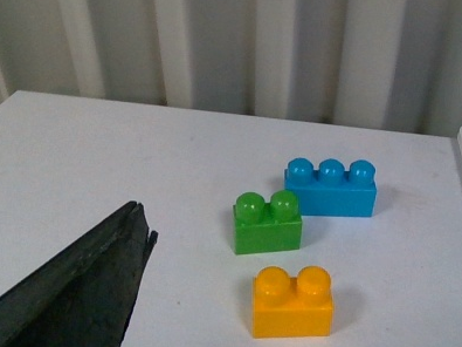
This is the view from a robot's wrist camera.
**Question:** in gripper frame, up/down to the small orange-yellow plastic two-stud block?
**Answer:** down: 9.1 in

**Question:** how far till the fingertips are even with the blue three-stud brick @ (330, 190)
**Answer:** 12.2 in

**Question:** Left or right of the gripper: the small orange-yellow plastic two-stud block?
**Answer:** left

**Question:** Camera-to-green brick @ (267, 228) range?
**Answer:** 17.2 in

**Question:** How far does the green brick @ (267, 228) sit to either side of the jaws?
**Answer:** left: 1.3 in

